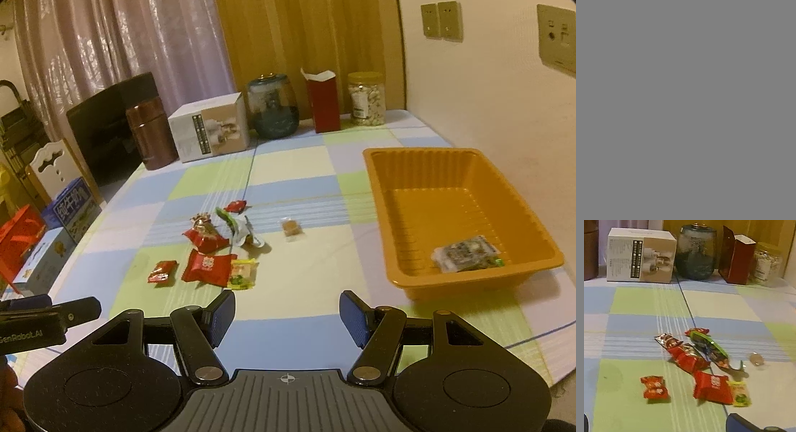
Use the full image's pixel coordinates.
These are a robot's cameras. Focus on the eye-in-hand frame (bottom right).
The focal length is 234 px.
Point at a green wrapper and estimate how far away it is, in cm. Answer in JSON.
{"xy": [709, 346], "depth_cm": 37.5}
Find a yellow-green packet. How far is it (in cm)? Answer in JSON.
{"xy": [738, 393], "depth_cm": 31.2}
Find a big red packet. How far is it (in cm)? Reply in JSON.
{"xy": [712, 387], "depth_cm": 30.4}
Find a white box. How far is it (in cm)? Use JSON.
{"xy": [639, 254], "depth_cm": 57.0}
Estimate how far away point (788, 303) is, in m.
0.609
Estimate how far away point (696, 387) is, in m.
0.304
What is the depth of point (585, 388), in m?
0.315
